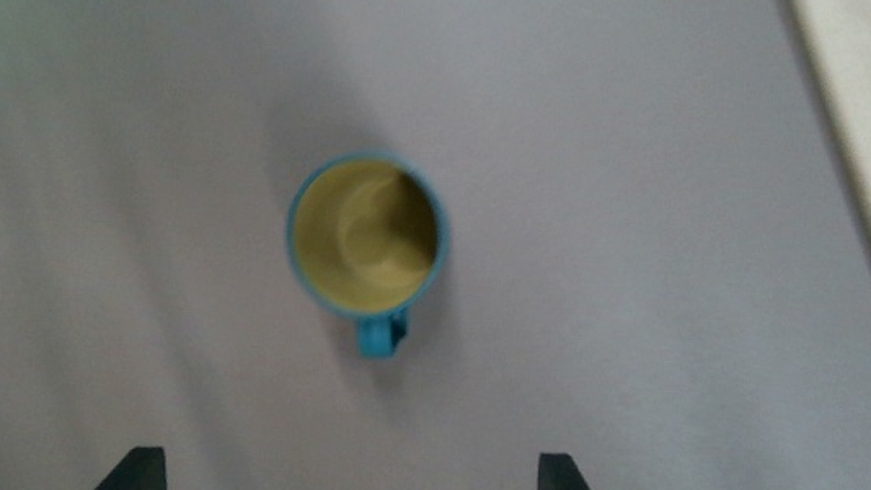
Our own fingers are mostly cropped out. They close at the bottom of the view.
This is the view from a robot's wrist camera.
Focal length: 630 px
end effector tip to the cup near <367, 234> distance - 25.5 centimetres.
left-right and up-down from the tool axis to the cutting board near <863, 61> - Right by 27.7 centimetres / up by 15.0 centimetres.
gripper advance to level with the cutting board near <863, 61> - 20.5 centimetres.
